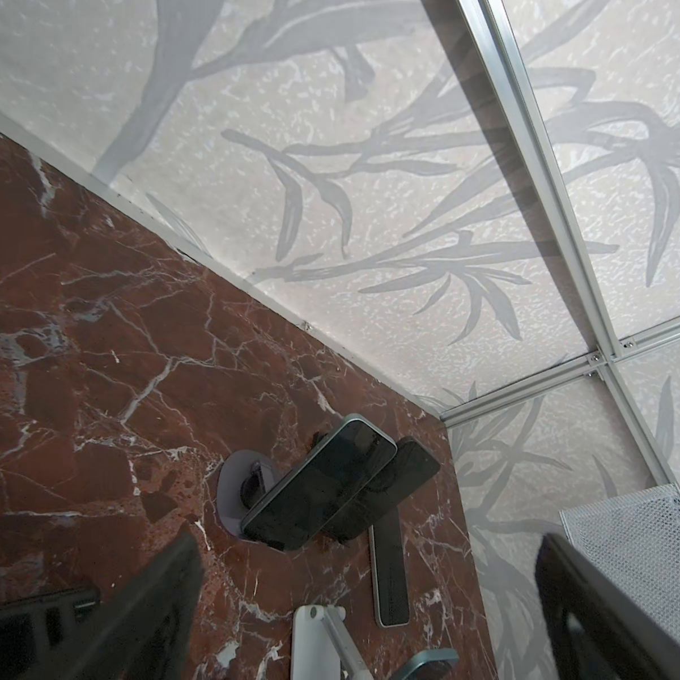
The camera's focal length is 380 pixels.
1. How much should the claw move across and up or down to aim at the white stand @ (320, 633)?
About 47 millimeters left and 340 millimeters down.
2. How far does the arm still need to advance before the fingertips are even with the grey stand @ (237, 468)?
Still 239 millimeters.
3. I want to know the distance between the gripper fingertips and the phone @ (350, 454).
252 millimeters in a straight line.
